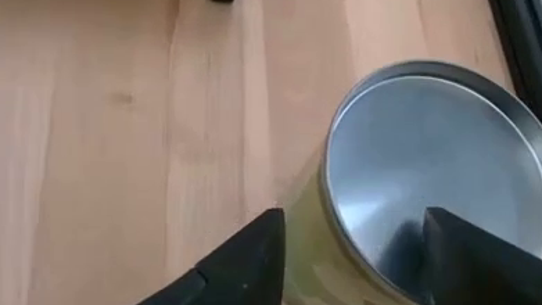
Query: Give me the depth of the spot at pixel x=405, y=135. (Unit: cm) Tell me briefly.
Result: Along the camera's viewing axis, the spot at pixel x=405, y=135 is 11.4 centimeters out.
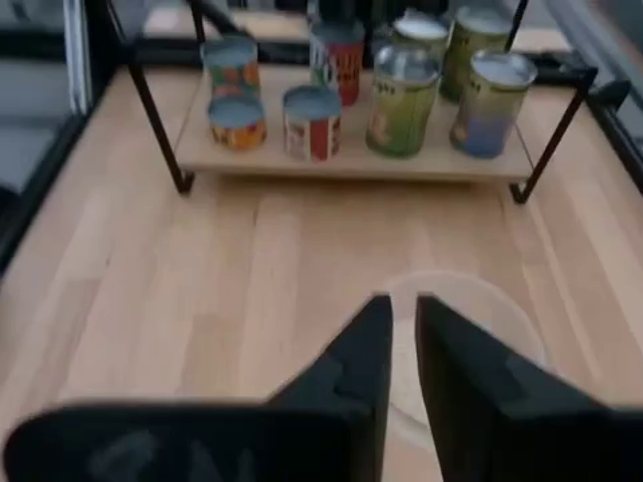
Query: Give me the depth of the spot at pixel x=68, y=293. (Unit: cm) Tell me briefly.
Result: Along the camera's viewing axis, the spot at pixel x=68, y=293 is 43.0 centimeters out.
